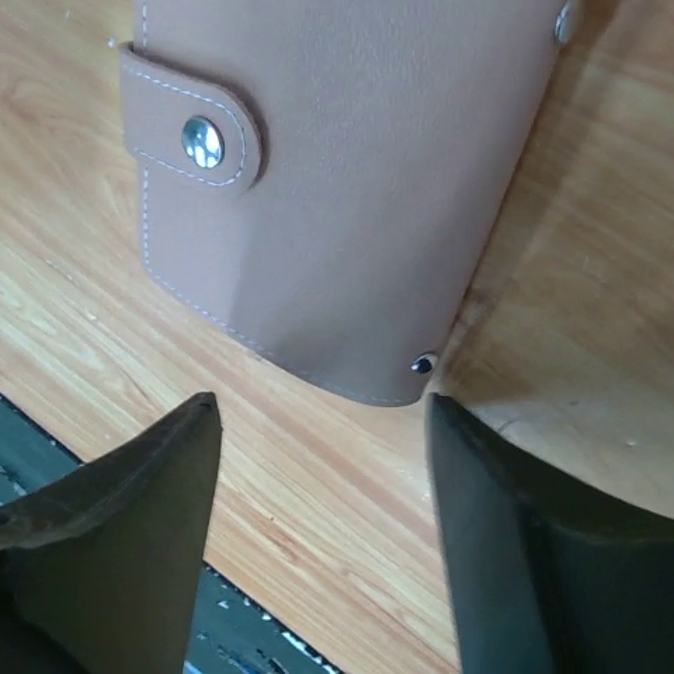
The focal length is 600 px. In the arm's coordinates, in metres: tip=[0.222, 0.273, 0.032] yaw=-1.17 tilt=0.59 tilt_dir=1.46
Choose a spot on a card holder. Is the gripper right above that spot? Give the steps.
Card holder: pixel (329, 118)
Spot straight below the gripper: (341, 363)
Gap right in the image ≈ 0.011 m
Gap up in the image ≈ 0.071 m
Image right, in the arm's axes = (cos(yaw), sin(yaw)) = (cos(-1.17), sin(-1.17)) = (0.390, -0.921)
Image up, in the arm's axes = (-sin(yaw), cos(yaw)) = (0.921, 0.390)
Move = gap right · image right + gap up · image up = 0.011 · (0.390, -0.921) + 0.071 · (0.921, 0.390) = (0.070, 0.018) m
Target = tip + move = (0.222, 0.273) + (0.070, 0.018) = (0.292, 0.291) m
Length of the move = √(0.070² + 0.018²) = 0.072 m
Lined up (within 0.02 m)? 0.072 ≥ 0.02, so no
